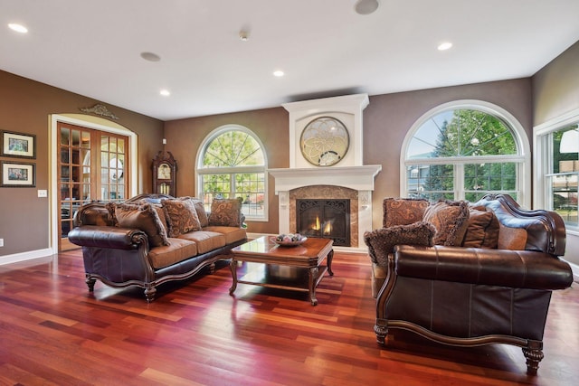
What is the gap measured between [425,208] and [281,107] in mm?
3443

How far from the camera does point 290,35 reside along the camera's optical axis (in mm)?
2928

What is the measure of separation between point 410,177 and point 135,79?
15.5 ft

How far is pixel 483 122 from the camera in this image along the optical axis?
4379mm

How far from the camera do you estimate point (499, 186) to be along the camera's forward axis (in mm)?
4293

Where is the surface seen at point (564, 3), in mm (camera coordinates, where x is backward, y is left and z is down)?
(-2430, -2497, -1728)

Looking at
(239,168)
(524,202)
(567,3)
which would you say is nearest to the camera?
(567,3)

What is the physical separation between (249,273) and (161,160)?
409 cm

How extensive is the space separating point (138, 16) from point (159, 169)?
3.90m

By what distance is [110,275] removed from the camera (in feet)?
8.71

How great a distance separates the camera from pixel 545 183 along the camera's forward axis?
3832 millimetres

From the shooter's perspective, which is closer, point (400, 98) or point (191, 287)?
point (191, 287)

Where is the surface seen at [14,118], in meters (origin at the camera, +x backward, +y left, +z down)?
(-3.88, 4.00, -1.08)

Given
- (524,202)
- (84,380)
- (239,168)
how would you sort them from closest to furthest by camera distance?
(84,380) < (524,202) < (239,168)

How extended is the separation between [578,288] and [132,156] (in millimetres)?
7241

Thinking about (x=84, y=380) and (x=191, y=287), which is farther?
(x=191, y=287)

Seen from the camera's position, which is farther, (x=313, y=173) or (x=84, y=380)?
(x=313, y=173)

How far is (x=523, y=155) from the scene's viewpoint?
4125mm

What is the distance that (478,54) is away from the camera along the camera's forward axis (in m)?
3.37

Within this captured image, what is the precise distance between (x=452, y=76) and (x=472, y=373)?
13.1ft

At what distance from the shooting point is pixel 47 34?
2.86m

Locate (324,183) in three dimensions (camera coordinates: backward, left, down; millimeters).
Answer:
(-4734, -617, -176)

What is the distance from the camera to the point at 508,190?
4250mm
